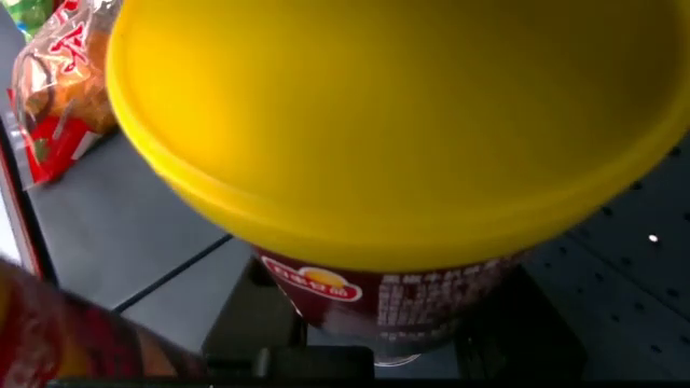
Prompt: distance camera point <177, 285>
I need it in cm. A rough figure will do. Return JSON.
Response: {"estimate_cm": 27}

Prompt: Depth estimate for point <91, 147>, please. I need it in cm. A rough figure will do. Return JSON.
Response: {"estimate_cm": 35}

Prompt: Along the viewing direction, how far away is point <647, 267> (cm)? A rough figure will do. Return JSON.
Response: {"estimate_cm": 20}

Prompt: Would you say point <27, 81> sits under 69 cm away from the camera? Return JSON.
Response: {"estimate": true}

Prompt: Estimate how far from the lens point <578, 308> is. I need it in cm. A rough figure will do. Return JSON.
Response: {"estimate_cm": 25}

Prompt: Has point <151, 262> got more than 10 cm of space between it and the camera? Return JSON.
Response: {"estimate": true}

